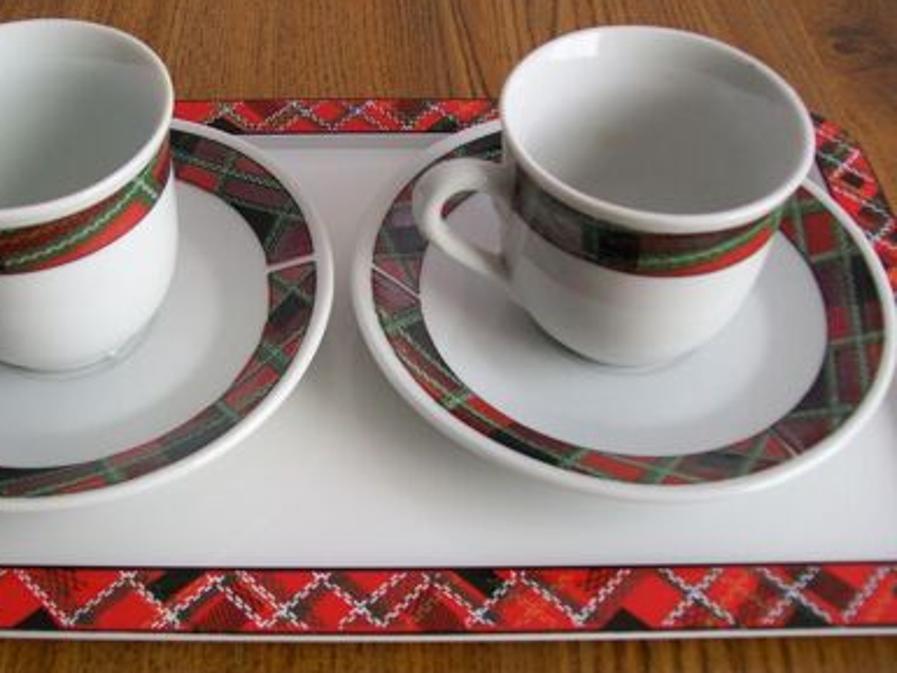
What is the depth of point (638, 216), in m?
0.215
